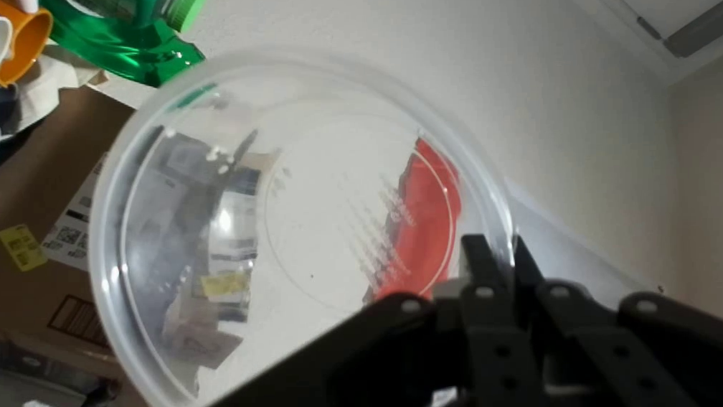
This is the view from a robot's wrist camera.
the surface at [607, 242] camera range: 185.3 cm
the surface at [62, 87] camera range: 67.0 cm
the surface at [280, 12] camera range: 142.6 cm
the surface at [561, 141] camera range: 191.6 cm
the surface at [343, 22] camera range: 154.3 cm
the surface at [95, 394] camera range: 62.6 cm
